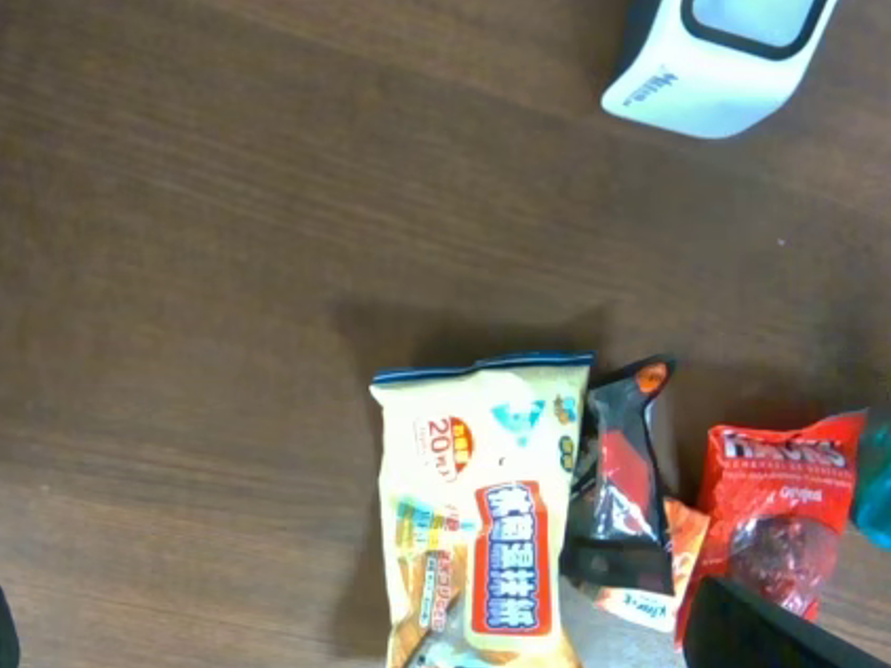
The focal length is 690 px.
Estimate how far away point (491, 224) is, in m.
0.40
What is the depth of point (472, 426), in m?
0.38
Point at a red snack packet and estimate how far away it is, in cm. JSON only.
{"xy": [778, 492], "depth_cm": 40.0}
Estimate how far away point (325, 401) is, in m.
0.40
